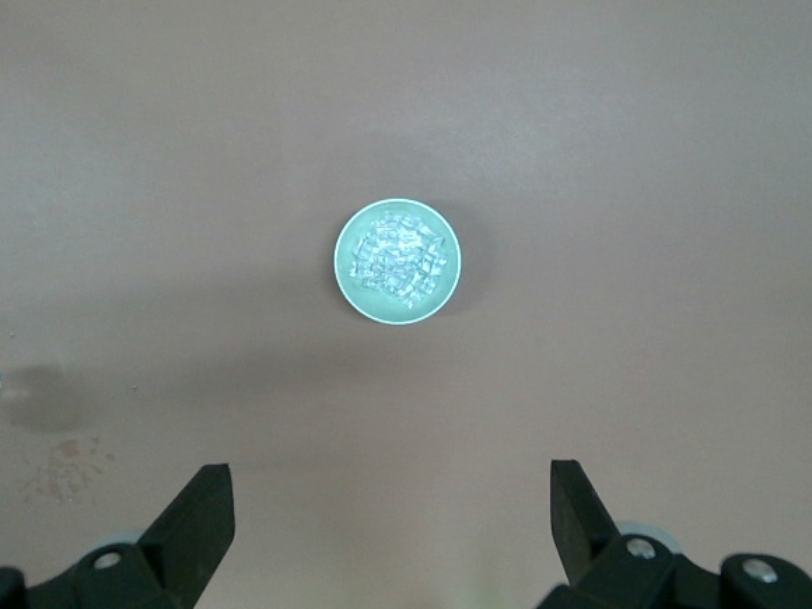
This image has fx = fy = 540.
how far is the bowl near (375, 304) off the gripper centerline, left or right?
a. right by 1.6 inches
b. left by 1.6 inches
b. left by 1.6 inches
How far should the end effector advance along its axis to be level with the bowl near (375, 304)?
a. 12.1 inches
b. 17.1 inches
b. 17.1 inches
